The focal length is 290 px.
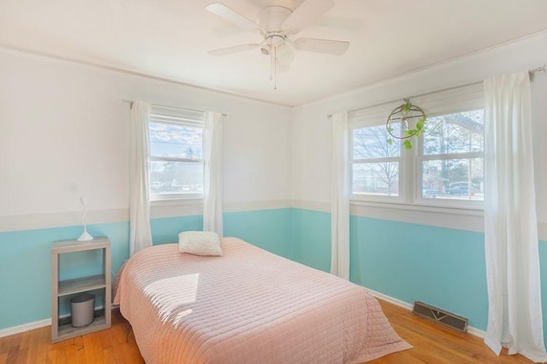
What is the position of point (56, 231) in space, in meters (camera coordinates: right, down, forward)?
(-1.98, 0.45, 2.62)

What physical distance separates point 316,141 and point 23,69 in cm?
319

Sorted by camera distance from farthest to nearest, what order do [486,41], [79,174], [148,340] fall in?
[79,174] → [486,41] → [148,340]

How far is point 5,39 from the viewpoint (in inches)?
88.8

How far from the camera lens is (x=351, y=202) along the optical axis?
3.50m

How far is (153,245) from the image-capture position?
10.2ft

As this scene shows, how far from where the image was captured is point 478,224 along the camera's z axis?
2.47m

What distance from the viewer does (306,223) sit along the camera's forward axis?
4.15m

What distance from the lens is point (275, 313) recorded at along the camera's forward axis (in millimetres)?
1761

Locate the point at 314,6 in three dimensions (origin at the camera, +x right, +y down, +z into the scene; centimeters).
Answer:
(22, -92, 149)

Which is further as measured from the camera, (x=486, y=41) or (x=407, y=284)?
(x=407, y=284)

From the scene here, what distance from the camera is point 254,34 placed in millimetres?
2201

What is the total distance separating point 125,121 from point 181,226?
1.29 m

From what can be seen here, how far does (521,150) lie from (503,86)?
1.73ft

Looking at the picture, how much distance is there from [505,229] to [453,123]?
102 cm

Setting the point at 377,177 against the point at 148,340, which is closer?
the point at 148,340

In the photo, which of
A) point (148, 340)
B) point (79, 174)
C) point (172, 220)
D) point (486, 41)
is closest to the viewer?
point (148, 340)

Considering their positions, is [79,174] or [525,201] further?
[79,174]

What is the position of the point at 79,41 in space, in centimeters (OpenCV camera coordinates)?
(-154, -112, 228)

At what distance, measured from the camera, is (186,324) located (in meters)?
1.62

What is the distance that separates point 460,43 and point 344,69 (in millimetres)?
973

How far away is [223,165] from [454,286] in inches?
110

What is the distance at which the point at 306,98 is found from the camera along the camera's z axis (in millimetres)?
3899
